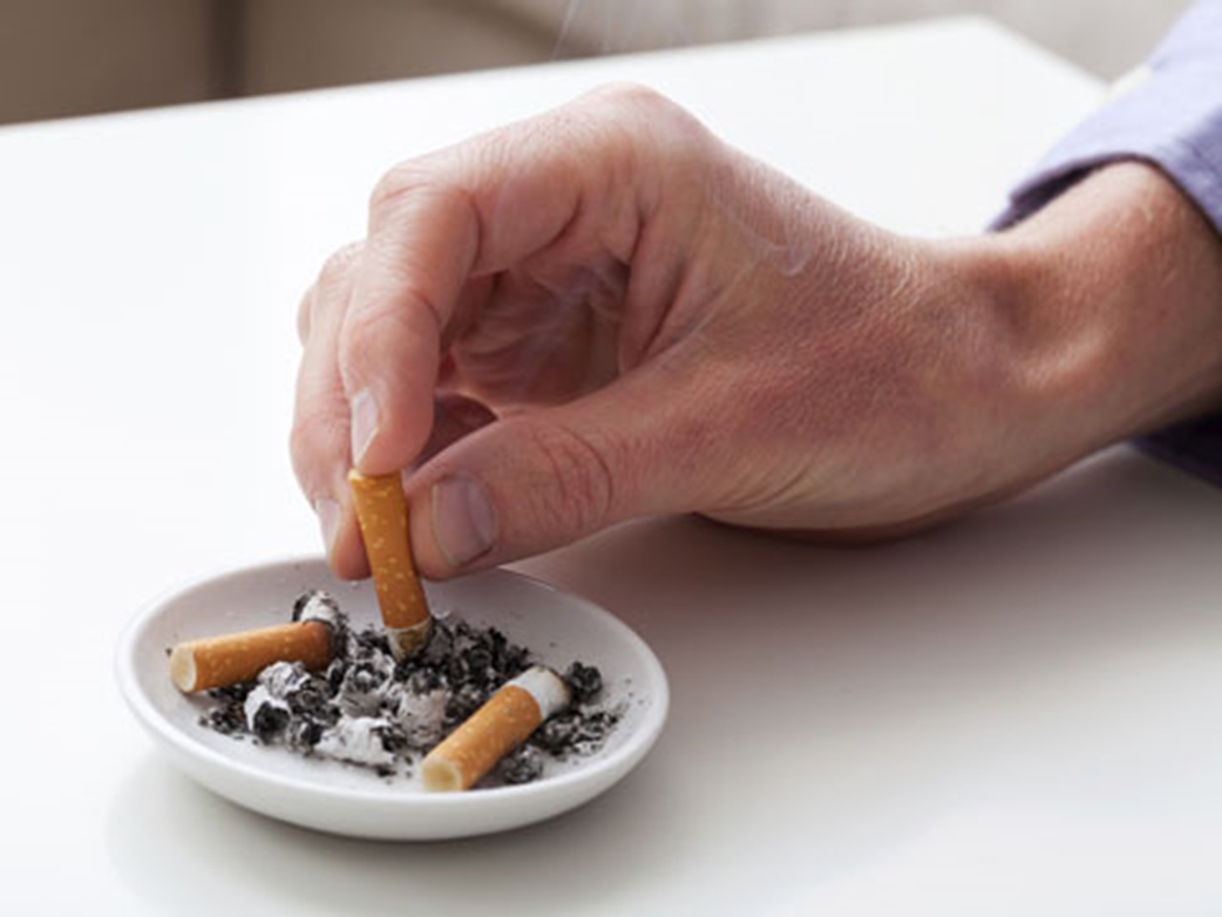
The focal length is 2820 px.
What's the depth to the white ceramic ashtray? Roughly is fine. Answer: around 18 inches
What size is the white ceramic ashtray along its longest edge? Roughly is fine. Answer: around 4 inches
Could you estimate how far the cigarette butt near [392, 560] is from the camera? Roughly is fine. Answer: around 19 inches
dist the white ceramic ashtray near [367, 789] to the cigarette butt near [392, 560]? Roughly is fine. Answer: around 2 inches
